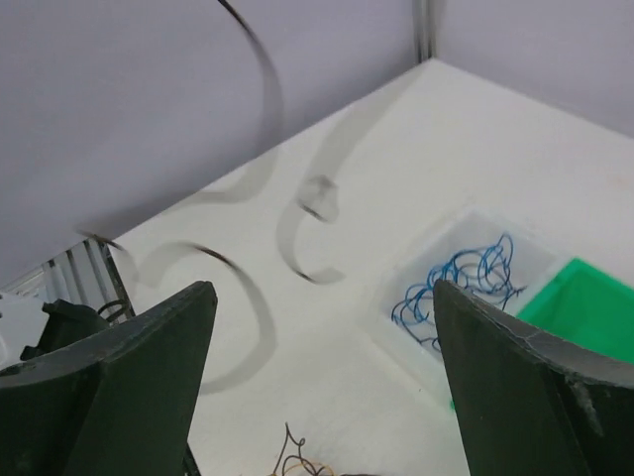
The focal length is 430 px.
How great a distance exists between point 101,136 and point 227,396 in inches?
16.89

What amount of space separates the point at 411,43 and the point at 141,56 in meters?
0.523

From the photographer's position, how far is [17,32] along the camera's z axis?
524mm

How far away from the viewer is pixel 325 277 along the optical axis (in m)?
0.554

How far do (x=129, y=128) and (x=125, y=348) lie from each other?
2.132ft

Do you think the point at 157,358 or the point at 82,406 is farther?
the point at 157,358

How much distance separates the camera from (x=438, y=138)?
2.251 ft

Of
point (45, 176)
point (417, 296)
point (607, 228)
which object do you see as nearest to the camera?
point (417, 296)

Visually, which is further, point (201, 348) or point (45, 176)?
point (45, 176)

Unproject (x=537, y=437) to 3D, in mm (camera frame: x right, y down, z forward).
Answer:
(40, 36, 76)

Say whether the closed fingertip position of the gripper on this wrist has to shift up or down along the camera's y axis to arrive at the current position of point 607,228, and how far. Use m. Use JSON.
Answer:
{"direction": "up", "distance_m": 0.029}

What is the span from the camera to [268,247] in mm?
609

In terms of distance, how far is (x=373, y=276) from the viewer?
53.7cm

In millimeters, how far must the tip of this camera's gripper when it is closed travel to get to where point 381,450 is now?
319

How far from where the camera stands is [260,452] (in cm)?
42.7

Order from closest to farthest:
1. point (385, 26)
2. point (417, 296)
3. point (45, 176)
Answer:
1. point (417, 296)
2. point (45, 176)
3. point (385, 26)

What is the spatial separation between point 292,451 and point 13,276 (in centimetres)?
55.2

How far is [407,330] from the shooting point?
467 millimetres

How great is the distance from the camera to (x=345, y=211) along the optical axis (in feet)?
2.047

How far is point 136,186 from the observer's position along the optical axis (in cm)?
71.6

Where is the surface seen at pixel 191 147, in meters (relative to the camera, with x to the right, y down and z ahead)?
(-0.212, -0.153, 0.729)

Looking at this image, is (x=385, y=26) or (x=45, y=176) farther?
(x=385, y=26)

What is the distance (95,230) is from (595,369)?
770 millimetres

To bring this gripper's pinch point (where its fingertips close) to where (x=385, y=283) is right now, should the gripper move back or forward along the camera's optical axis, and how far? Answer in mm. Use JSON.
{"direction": "forward", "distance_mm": 290}

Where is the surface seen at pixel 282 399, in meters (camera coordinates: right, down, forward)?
(-0.036, 0.173, 0.458)

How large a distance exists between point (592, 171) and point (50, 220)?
2.621 feet

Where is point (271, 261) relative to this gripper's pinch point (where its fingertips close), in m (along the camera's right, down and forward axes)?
(-0.063, 0.015, 0.442)
